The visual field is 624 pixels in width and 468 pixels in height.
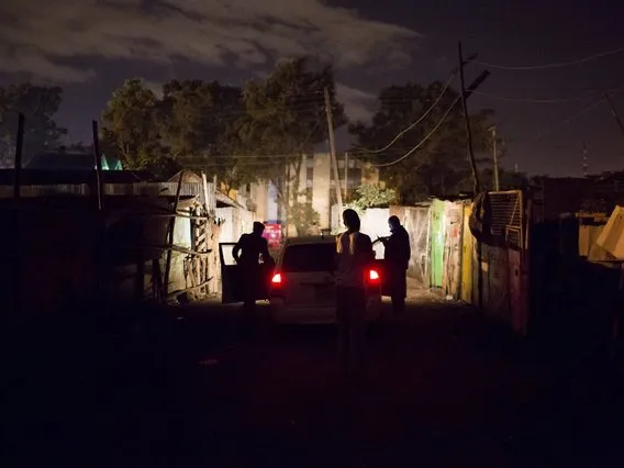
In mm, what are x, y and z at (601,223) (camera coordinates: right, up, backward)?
(6268, 226, -14494)

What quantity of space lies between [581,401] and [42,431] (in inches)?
210

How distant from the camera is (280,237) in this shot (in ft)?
149

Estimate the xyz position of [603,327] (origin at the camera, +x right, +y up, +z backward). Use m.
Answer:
(3.94, -1.27, -9.05)

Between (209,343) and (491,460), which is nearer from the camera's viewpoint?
(491,460)

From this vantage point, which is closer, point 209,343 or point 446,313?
point 209,343

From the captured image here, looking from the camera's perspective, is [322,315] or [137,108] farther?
[137,108]

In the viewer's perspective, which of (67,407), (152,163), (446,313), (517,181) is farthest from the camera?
(517,181)

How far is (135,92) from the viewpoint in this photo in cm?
4815

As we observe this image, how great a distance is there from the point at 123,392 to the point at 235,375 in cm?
147

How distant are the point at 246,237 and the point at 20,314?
394 centimetres

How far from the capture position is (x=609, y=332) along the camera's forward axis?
8966 millimetres

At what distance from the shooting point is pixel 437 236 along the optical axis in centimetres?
1996

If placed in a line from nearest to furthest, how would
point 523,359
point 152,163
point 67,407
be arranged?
1. point 67,407
2. point 523,359
3. point 152,163

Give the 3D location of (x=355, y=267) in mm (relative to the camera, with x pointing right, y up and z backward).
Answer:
(521, -402, -8093)

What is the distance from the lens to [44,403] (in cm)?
712

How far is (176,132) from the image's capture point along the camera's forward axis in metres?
52.0

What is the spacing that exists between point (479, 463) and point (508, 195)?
8.25 meters

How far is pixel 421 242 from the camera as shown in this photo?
23.4 metres

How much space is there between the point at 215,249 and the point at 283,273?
31.9 ft

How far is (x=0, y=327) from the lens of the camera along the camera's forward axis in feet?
35.3

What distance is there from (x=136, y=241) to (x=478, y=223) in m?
7.09

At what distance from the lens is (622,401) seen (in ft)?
23.0
